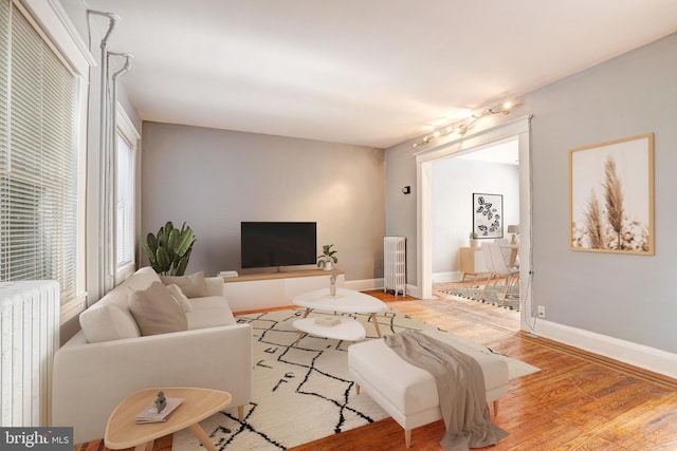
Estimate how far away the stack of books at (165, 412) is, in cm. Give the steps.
Endpoints: (135, 421), (183, 398)
True size ~ 22.8 cm
Size in the image = sqrt((183 - 135)**2 + (421 - 398)**2) = 53 px
Focal length ~ 320 px
Depth = focal length * true size / size in the image = 320 * 22.8 / 53 = 137.7 cm
